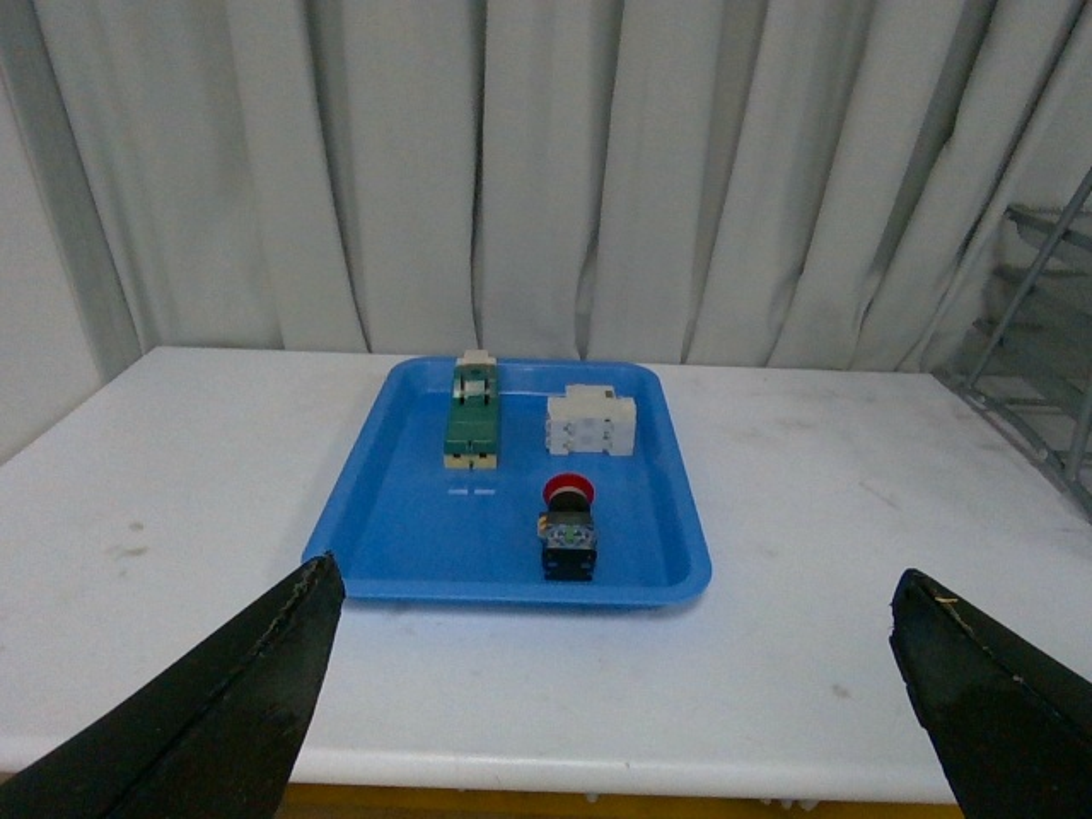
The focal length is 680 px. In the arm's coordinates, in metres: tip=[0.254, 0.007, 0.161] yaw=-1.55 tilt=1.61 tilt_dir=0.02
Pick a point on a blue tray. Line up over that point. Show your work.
Blue tray: pixel (418, 529)
Where the gripper would land: below the picture
Error right in the picture: about -0.092 m
Error up in the picture: about 0.332 m
Picture right, in the arm's axes = (cos(yaw), sin(yaw)) = (cos(-1.55), sin(-1.55)) = (0.021, -1.000)
Picture up, in the arm's axes = (-sin(yaw), cos(yaw)) = (1.000, 0.021)
Move = error right * picture right + error up * picture up = -0.092 * (0.021, -1.000) + 0.332 * (1.000, 0.021) = (0.330, 0.099) m
Goal = tip + move = (0.254, 0.007) + (0.330, 0.099) = (0.584, 0.106) m
Length of the move = sqrt(0.330^2 + 0.099^2) = 0.345 m
Lined up before moving (within 0.02 m)? 0.345 >= 0.02, so no
